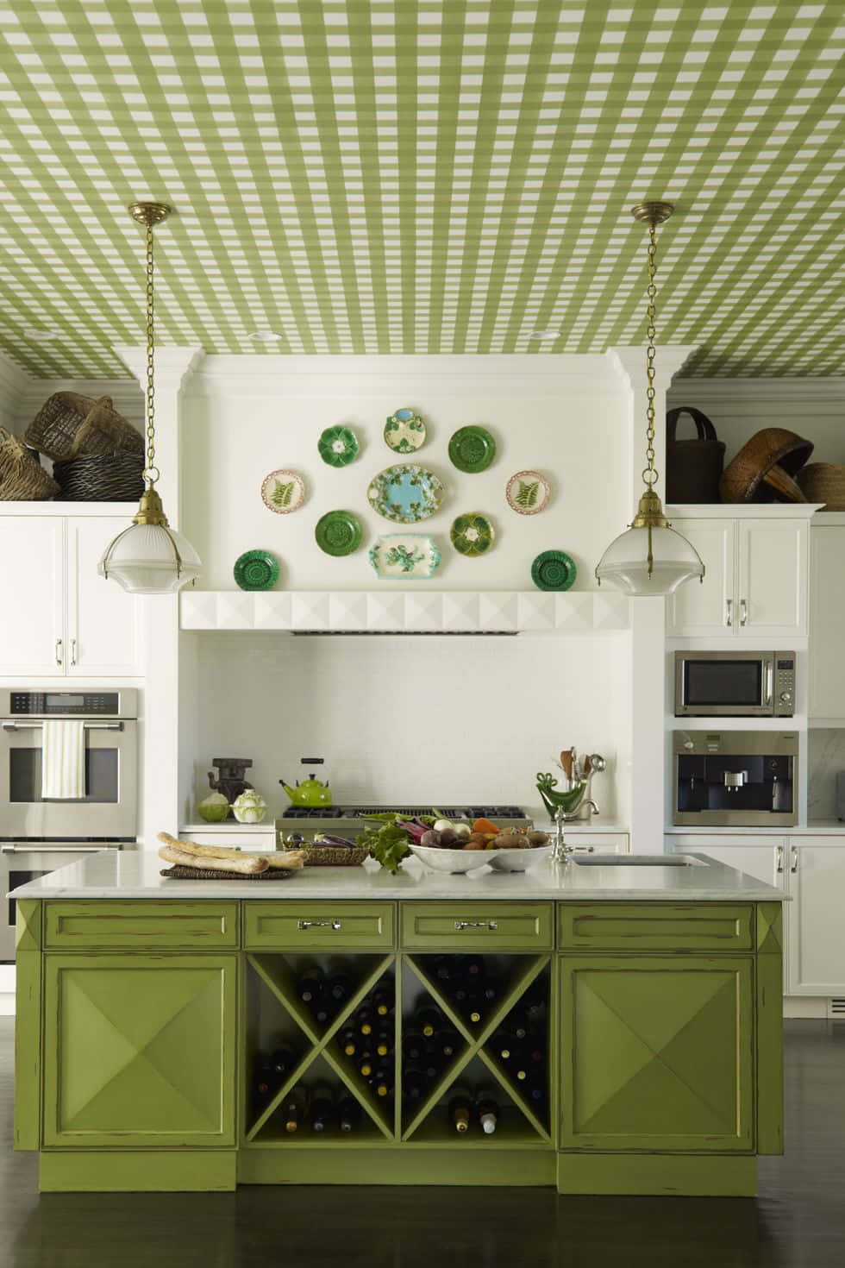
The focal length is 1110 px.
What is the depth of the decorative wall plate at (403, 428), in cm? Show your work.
Opposite edges: (405, 408), (405, 455)
Real span ≈ 23.1 cm
Span in pixels = 455 - 408 = 47 px
Distance = focal length * real span / span in pixels = 1110 * 23.1 / 47 = 545.6 cm
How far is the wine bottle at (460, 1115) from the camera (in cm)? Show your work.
Opposite edges: (460, 1087), (460, 1136)
Real span ≈ 15.3 cm
Span in pixels = 1136 - 1087 = 49 px
Distance = focal length * real span / span in pixels = 1110 * 15.3 / 49 = 346.6 cm
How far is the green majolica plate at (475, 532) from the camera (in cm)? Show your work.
Opposite edges: (449, 535), (496, 536)
Real span ≈ 22.9 cm
Span in pixels = sqrt((496 - 449)^2 + (536 - 535)^2) = 47 px
Distance = focal length * real span / span in pixels = 1110 * 22.9 / 47 = 540.8 cm
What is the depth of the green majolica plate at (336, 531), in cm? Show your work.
Opposite edges: (314, 533), (364, 533)
Real span ≈ 24.6 cm
Span in pixels = 364 - 314 = 50 px
Distance = focal length * real span / span in pixels = 1110 * 24.6 / 50 = 546.1 cm
